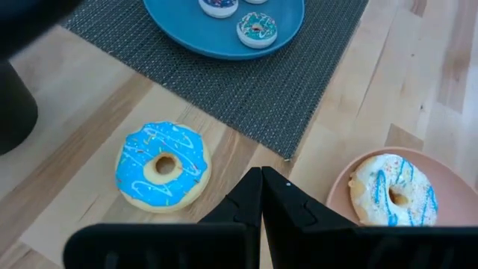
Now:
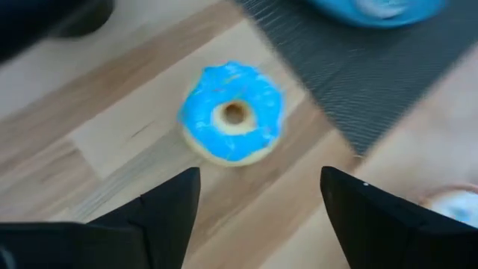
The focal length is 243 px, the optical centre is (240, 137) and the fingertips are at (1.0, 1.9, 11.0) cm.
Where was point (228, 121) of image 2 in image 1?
[162, 172]
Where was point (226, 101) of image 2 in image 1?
[152, 158]
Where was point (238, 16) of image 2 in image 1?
[148, 84]
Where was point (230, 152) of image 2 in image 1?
[168, 198]
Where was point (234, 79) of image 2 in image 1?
[153, 137]
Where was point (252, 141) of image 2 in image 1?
[184, 182]
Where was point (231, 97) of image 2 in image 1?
[155, 153]
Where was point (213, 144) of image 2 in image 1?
[151, 197]
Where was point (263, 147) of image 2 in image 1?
[196, 183]
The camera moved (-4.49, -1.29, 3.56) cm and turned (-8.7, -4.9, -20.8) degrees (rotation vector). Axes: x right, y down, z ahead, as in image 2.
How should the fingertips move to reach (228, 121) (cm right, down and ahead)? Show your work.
In image 1: (162, 172)
Lens distortion: small
Without the rotation = (162, 172) rotated by (8.7, 4.9, 20.8) degrees = (184, 110)
Shift in x = 184 - 228 = -44 px
Pixels from centre = 184 - 240 = -56 px
Depth = (focal length * move right - pixels from centre * move ahead) / shift = (243 * (-4.49) - (-56) * 3.56) / (-44) = (-1091.07 - (-199.36)) / (-44) = -891.71 / (-44) = 20.3 cm
Right of the camera = (x - centre x) * depth / focal length = (228 - 240) * 20.3 / 243 = -1.0 cm
Down from the camera = (y - centre y) * depth / focal length = (121 - 137) * 20.3 / 243 = -1.3 cm
Offset = (right, down, depth) - fingertips = (-1.0, -1.3, 20.3) - (1.0, 1.9, 11.0) = (-2.0, -3.2, 9.3) cm
Between the fingers? no
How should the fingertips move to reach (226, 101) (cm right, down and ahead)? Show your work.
In image 1: (152, 158)
Lens distortion: small
Without the rotation = (152, 158) rotated by (8.7, 4.9, 20.8) degrees = (179, 93)
Shift in x = 179 - 226 = -47 px
Pixels from centre = 179 - 240 = -61 px
Depth = (focal length * move right - pixels from centre * move ahead) / shift = (243 * (-4.49) - (-61) * 3.56) / (-47) = (-1091.07 - (-217.16)) / (-47) = -873.91 / (-47) = 18.6 cm
Right of the camera = (x - centre x) * depth / focal length = (226 - 240) * 18.6 / 243 = -1.1 cm
Down from the camera = (y - centre y) * depth / focal length = (101 - 137) * 18.6 / 243 = -2.8 cm
Offset = (right, down, depth) - fingertips = (-1.1, -2.8, 18.6) - (1.0, 1.9, 11.0) = (-2.1, -4.7, 7.6) cm
Between the fingers? no
